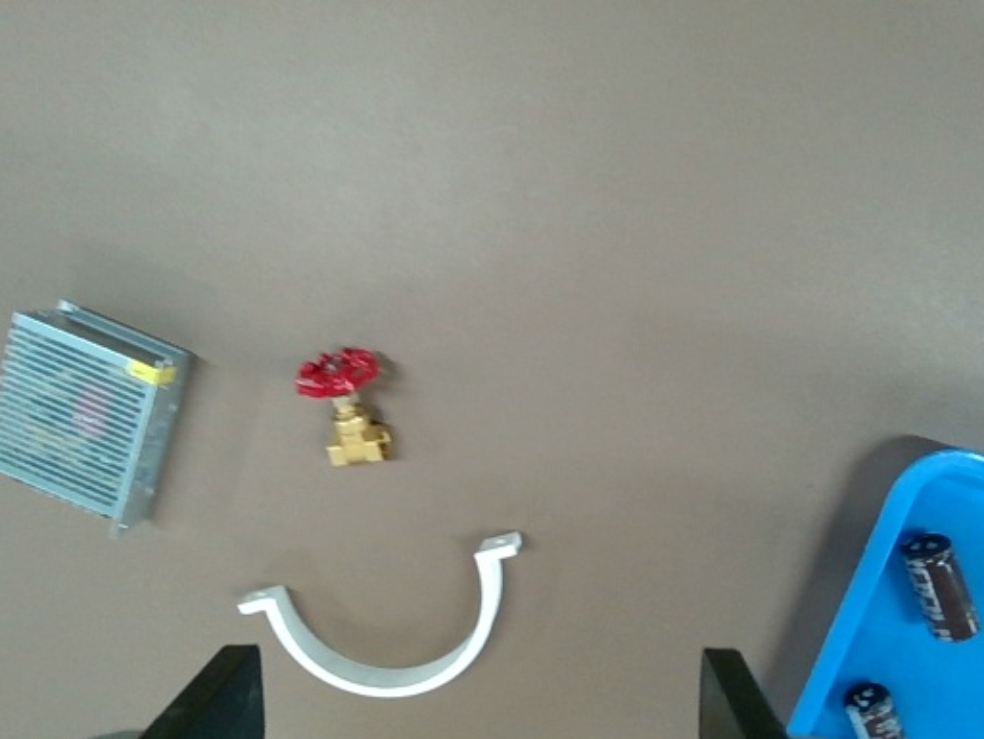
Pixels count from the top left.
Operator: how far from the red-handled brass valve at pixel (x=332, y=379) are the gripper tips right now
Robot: 31.4cm
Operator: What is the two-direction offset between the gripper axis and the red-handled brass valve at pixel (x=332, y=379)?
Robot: left: 10.8cm, up: 5.4cm
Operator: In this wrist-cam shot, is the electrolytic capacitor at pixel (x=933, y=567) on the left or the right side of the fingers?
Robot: right
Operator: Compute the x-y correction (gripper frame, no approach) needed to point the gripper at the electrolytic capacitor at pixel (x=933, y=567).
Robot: right: 25.3cm, down: 5.8cm
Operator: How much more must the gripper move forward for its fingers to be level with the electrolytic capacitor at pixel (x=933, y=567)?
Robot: 27.6cm
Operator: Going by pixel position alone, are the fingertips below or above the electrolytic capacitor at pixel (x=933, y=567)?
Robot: below
